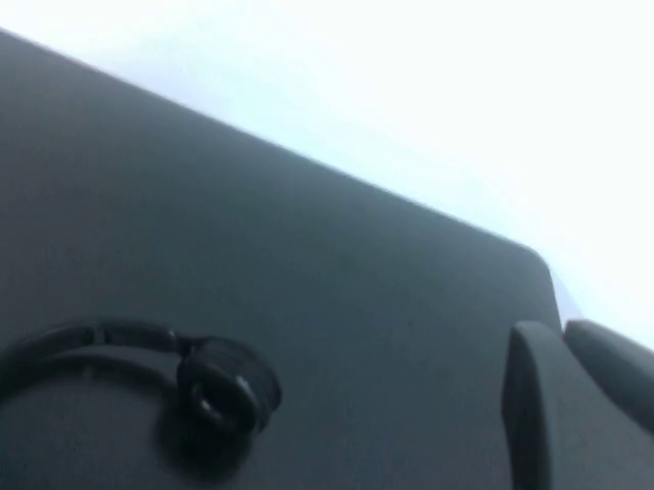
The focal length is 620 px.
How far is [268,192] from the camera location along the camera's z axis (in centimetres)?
61.6

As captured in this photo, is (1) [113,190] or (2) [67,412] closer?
(2) [67,412]

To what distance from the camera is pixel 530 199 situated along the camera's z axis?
675mm

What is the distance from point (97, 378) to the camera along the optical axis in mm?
404

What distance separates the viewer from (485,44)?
58.5cm

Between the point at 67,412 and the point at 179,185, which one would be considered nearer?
the point at 67,412

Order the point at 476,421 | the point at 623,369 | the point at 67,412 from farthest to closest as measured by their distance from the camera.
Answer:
the point at 476,421
the point at 67,412
the point at 623,369

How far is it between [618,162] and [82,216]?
0.514m

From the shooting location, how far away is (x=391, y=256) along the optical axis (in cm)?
61.5

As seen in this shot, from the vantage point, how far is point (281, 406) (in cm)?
44.1

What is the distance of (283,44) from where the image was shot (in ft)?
2.053

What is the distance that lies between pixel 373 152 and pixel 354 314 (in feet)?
0.718

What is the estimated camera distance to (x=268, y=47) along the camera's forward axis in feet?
2.069

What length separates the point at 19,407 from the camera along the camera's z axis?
1.222 ft

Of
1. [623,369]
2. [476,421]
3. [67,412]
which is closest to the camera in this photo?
[623,369]

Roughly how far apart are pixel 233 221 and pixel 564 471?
0.518 m

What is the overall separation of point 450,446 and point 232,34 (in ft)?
1.456

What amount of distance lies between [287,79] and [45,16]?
26.7 centimetres

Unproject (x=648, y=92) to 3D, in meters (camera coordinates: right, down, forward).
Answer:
(0.308, -0.149, 0.581)

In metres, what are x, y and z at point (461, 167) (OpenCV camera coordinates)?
(0.154, -0.091, 0.668)

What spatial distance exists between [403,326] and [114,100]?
36.6 centimetres

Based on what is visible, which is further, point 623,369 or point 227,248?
point 227,248

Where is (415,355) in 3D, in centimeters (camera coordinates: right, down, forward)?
(8.3, 8.9, 52.8)
